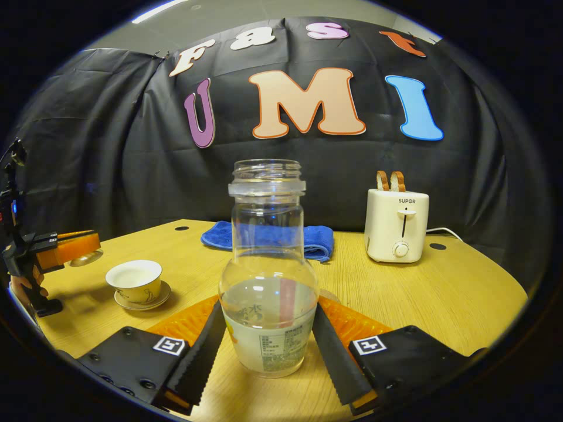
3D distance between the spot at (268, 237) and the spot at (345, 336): 7.9 cm.
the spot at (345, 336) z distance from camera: 7.8 cm.
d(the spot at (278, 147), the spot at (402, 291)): 54.5 cm.
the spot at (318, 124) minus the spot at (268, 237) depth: 41.4 cm.
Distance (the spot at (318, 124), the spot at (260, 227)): 53.1 cm.
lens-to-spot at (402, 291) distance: 21.9 cm.
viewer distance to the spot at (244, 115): 57.9 cm.
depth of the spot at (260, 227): 9.3 cm.
